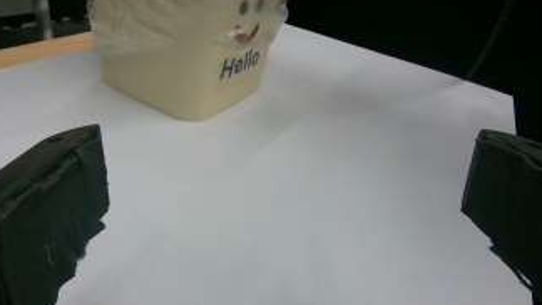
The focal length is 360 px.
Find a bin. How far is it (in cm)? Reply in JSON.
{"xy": [184, 66], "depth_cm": 32.2}
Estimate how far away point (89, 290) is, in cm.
19.1
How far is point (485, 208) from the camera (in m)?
0.084
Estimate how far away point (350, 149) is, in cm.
35.2
